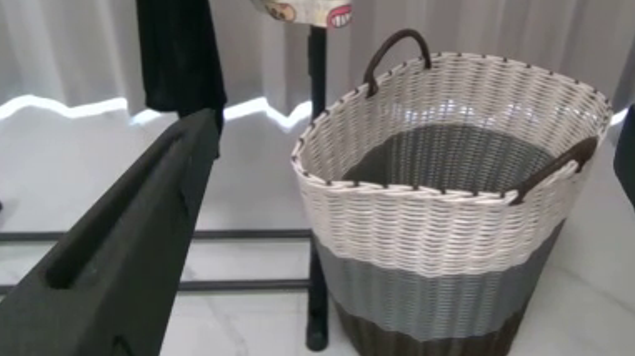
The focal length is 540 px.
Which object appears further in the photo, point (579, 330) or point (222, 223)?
point (222, 223)

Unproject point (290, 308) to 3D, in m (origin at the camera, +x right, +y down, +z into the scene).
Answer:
(-0.048, 0.248, 1.067)

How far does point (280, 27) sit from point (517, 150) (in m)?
0.727

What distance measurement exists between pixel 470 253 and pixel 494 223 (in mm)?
60

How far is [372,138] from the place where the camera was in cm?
89.8

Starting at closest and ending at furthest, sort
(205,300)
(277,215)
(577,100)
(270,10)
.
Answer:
(270,10) → (577,100) → (205,300) → (277,215)

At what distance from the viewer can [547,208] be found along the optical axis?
2.259 feet

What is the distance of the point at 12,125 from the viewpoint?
1.463 meters

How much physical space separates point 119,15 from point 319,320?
0.918m

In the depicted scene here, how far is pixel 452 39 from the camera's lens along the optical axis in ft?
4.713

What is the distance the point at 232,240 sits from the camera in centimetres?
120.5

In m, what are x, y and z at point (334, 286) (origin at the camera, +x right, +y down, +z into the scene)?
(0.028, 0.168, 0.858)

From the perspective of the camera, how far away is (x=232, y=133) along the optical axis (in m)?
1.484

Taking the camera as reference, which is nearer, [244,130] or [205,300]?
[205,300]

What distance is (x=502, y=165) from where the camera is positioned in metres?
1.012

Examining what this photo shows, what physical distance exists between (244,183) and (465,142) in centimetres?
57.4

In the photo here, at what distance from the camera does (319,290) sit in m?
1.070

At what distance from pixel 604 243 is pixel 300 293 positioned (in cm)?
69.2

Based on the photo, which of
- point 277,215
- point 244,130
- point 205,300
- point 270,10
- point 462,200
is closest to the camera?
point 462,200

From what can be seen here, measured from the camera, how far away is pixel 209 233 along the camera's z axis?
3.969ft

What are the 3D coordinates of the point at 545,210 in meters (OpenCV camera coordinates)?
(0.300, 0.043, 0.688)

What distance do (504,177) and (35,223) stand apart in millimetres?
980

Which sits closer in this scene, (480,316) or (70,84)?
(480,316)
